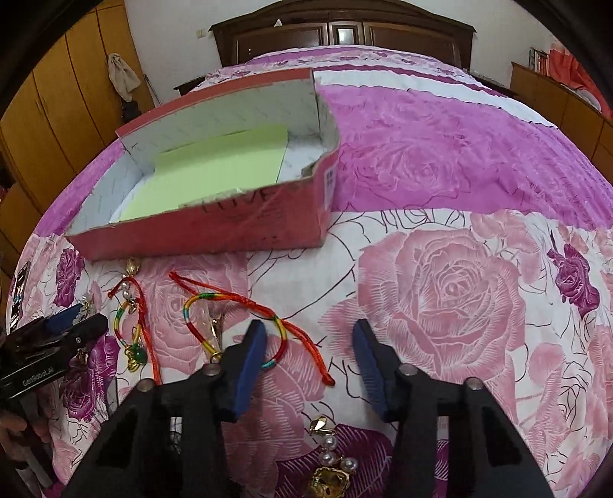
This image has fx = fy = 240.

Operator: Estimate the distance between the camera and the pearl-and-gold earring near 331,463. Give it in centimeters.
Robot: 7.4
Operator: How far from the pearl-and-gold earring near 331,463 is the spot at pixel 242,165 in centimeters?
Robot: 24.8
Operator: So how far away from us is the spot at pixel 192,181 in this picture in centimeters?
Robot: 21.9
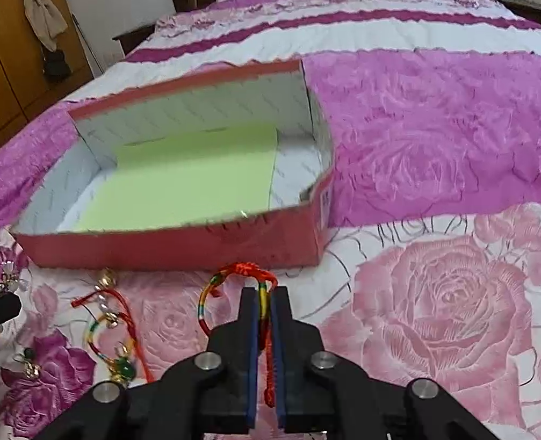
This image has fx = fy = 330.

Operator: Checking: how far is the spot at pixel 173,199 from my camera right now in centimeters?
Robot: 29.1
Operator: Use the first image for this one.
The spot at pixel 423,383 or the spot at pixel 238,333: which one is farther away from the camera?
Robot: spot at pixel 238,333
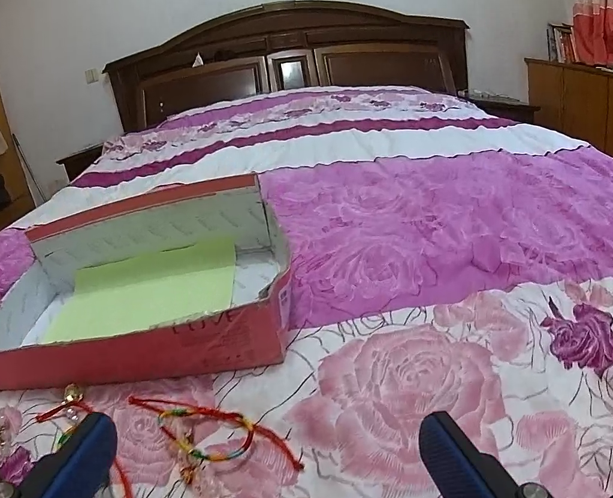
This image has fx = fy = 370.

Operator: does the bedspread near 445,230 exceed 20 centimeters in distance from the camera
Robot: Yes
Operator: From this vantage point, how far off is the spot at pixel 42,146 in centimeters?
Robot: 192.7
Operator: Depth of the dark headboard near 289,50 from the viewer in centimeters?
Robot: 179.6
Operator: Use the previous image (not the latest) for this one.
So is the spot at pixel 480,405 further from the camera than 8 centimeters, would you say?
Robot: Yes
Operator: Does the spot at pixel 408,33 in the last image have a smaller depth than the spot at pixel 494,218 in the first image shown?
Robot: No
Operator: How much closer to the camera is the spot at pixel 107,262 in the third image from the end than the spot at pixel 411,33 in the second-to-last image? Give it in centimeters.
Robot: 40.6
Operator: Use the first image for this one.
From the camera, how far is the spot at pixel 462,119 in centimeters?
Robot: 24.9
